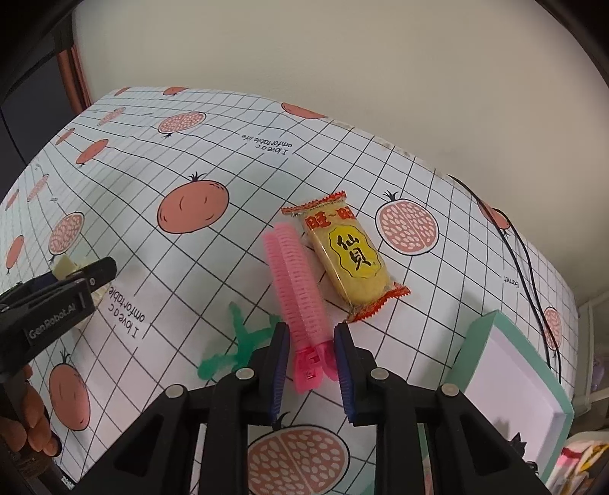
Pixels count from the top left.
Give me the range from the camera to pixel 400,201.
A: 11.3 centimeters
B: 6.0 centimeters
C: 40.3 centimeters
D: 21.3 centimeters
-> D
depth of pixel 277,368
A: 1.3 centimeters
B: 2.3 centimeters
C: 8.0 centimeters
D: 4.3 centimeters
-> C
What's the distance to pixel 317,364 from the camera position?
A: 24.5 centimeters
B: 11.9 centimeters
-> B
Check whether the distance from the camera to pixel 411,377 exceeds 30 centimeters.
A: No
B: Yes
-> A
Give me the range from the camera to pixel 363,296.
A: 14.0 centimeters
B: 9.5 centimeters
-> A
How do pixel 303,65 and pixel 215,290 compare, which is closer to the camera?
A: pixel 215,290
B: pixel 303,65
-> A
